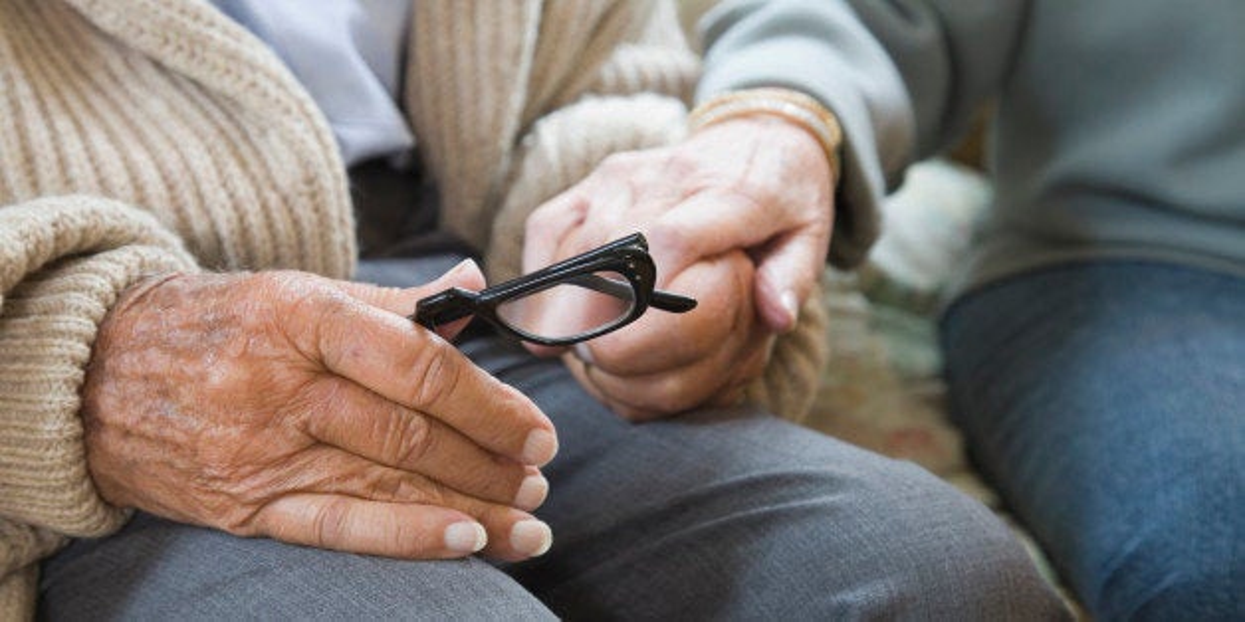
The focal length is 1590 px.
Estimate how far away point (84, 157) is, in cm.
62.3
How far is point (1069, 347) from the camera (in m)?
0.807
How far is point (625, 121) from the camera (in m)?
0.757
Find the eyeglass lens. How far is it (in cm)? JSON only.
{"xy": [571, 306], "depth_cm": 63.1}
